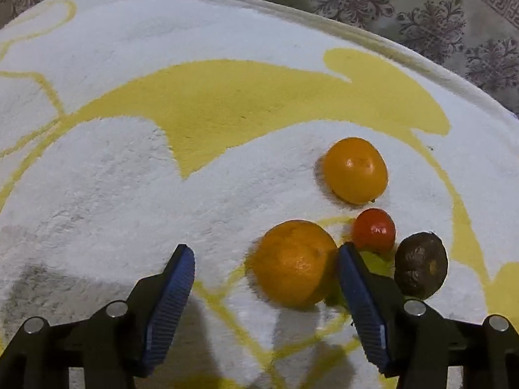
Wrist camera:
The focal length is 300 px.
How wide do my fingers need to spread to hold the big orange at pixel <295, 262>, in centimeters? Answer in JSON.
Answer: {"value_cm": 3.5}
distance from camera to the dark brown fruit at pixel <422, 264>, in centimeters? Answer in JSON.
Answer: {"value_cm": 13.9}
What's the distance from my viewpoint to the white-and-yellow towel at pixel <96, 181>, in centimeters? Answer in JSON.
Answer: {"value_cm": 13.6}
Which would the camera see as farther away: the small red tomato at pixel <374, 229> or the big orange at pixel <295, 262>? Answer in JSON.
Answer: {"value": "small red tomato"}
